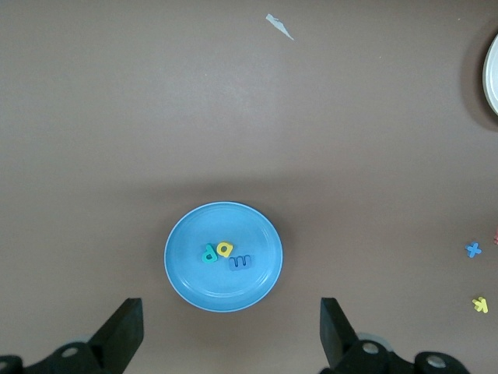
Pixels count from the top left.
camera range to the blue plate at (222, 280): 532 millimetres
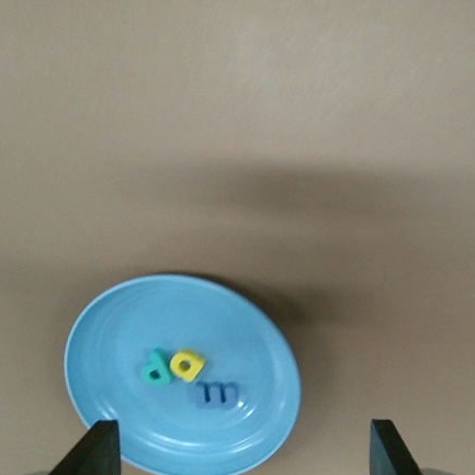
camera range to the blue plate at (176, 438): 390 millimetres
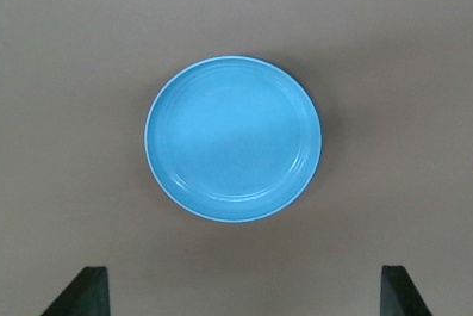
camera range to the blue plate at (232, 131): 535 millimetres
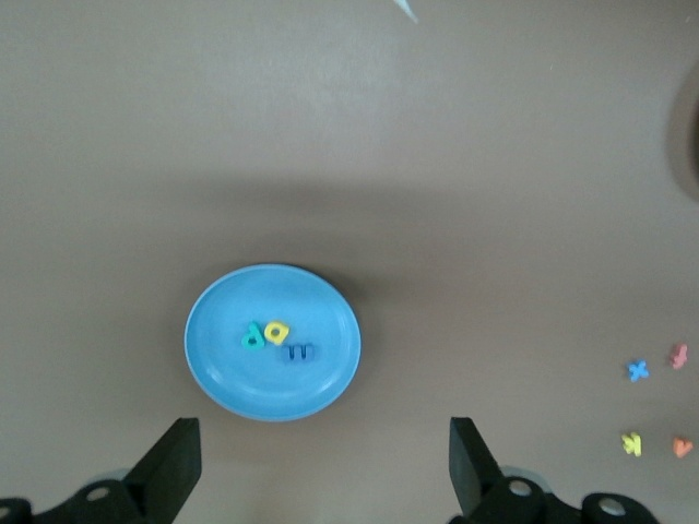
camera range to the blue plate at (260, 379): 512 millimetres
